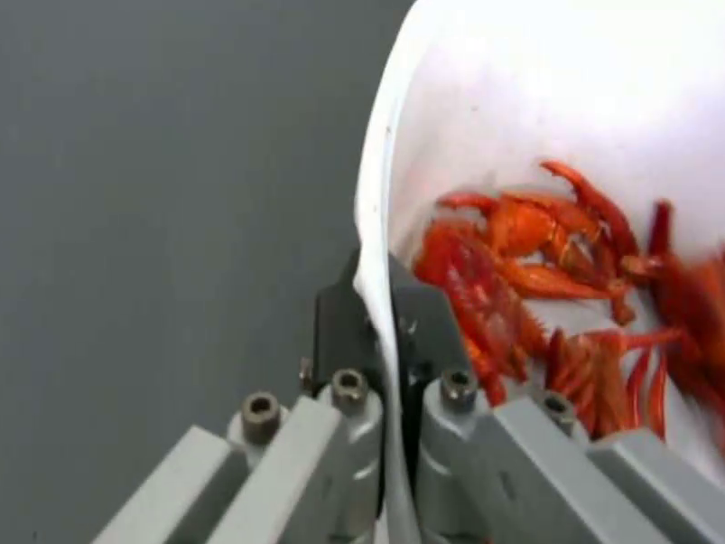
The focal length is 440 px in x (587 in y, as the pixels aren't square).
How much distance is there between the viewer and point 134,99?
0.704ft

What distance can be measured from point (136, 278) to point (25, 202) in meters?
0.06

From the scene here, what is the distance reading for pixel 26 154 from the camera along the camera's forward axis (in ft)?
0.62

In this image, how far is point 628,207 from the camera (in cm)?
21.2

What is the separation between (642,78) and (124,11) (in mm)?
261

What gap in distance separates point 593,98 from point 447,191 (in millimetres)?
68

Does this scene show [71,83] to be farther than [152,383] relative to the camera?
Yes

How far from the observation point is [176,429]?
6.14 inches

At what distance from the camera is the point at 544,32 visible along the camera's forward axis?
179mm

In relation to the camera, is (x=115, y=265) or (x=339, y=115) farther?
(x=339, y=115)

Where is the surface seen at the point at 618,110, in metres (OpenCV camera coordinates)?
(0.112, -0.053, 0.198)

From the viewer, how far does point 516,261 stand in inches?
8.16

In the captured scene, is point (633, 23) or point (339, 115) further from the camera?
point (339, 115)

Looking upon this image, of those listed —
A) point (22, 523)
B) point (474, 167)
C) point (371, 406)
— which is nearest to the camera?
point (371, 406)

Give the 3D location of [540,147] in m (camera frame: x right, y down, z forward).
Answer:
(0.082, -0.043, 0.208)

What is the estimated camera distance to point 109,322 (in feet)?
0.55

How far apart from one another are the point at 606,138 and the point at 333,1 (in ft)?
0.55

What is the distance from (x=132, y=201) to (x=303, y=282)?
8.3 cm

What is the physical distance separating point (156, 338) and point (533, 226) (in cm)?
16.8

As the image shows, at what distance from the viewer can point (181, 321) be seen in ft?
0.57

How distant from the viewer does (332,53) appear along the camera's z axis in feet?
0.83

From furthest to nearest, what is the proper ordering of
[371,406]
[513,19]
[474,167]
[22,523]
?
[474,167]
[513,19]
[22,523]
[371,406]

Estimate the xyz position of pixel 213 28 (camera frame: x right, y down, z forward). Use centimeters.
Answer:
(-8.5, -10.4, 24.5)
